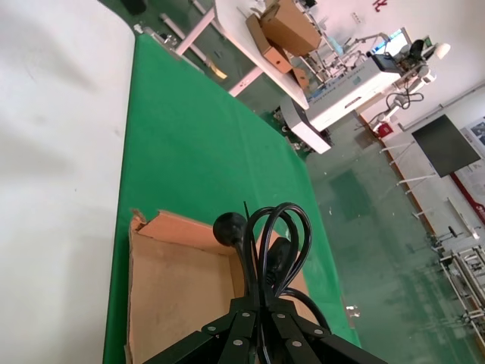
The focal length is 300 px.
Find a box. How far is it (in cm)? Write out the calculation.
Pixel: (271, 52)
Endpoints: (246, 18), (288, 72)
Span in the image = sqrt((288 - 246)^2 + (72 - 18)^2) = 68 px
Actual span: about 29.7 cm
Depth = focal length * actual span / span in the image = 300 * 29.7 / 68 = 131.0 cm
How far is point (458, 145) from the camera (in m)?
6.381
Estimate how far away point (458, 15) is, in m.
5.532
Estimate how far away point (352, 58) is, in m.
5.851
